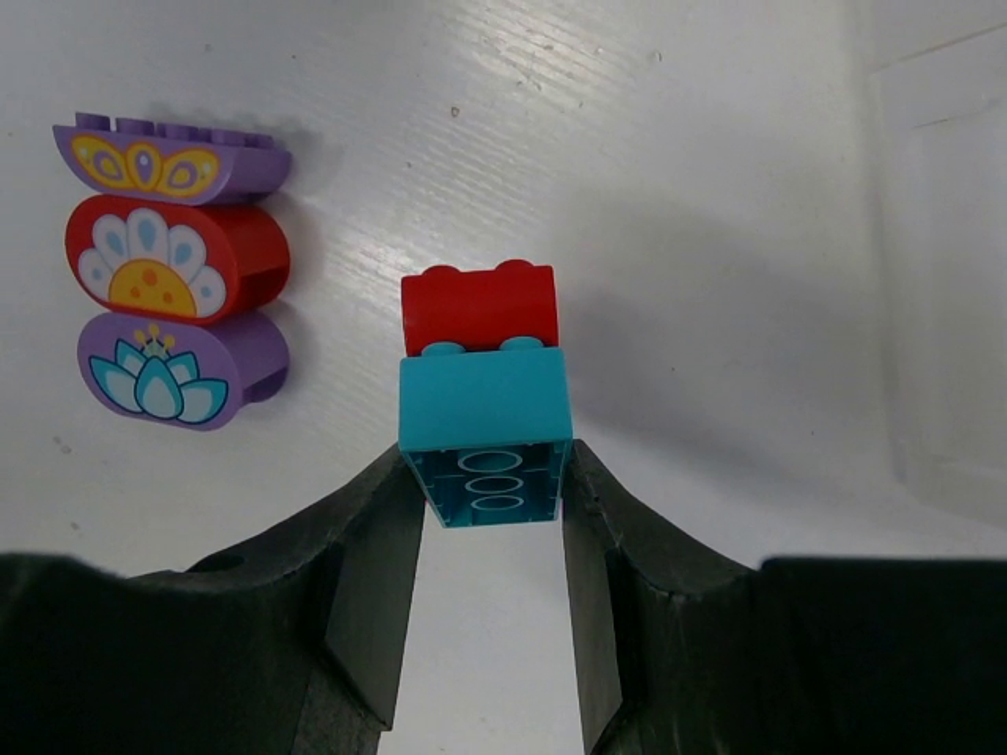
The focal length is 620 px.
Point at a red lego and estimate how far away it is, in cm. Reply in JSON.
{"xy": [480, 307], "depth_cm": 12.6}
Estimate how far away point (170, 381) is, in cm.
21.0
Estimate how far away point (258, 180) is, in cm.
20.0
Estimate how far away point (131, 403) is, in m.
0.216
